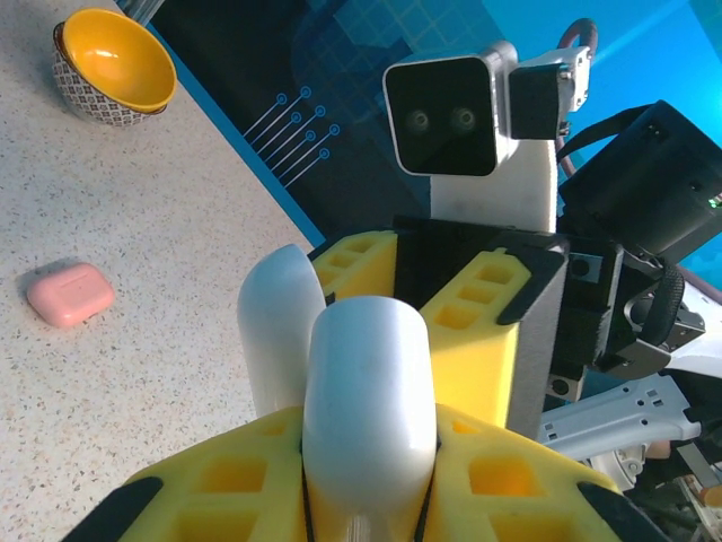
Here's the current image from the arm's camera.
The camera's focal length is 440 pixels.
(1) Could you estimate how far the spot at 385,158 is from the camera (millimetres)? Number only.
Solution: 711
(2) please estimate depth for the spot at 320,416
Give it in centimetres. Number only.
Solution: 6.3
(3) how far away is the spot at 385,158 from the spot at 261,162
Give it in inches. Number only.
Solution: 8.5
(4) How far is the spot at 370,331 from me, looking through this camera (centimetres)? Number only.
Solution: 6.9
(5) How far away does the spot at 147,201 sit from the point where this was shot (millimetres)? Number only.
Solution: 487
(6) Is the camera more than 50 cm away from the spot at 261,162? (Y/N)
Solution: Y
